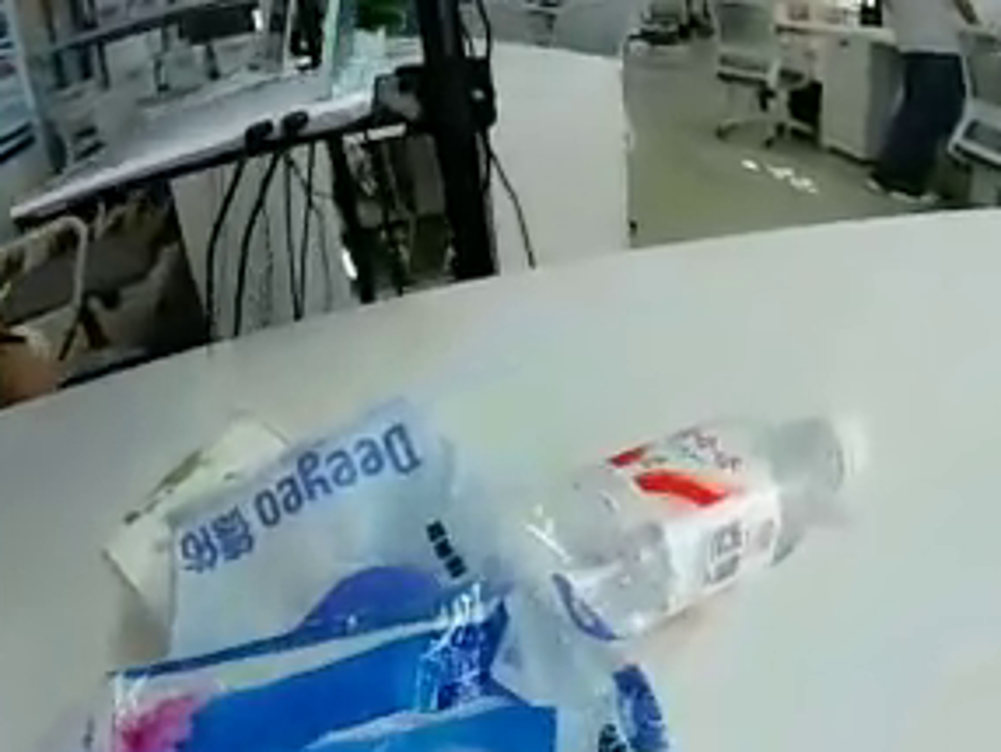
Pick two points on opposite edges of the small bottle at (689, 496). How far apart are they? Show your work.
True span ≈ 5.5 cm
Edges: (662, 442), (732, 583)
Span in pixels = √((732 − 662)² + (583 − 442)²) = 157 px
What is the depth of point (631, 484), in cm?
24.1
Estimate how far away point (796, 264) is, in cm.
51.5
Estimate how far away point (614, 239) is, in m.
2.023
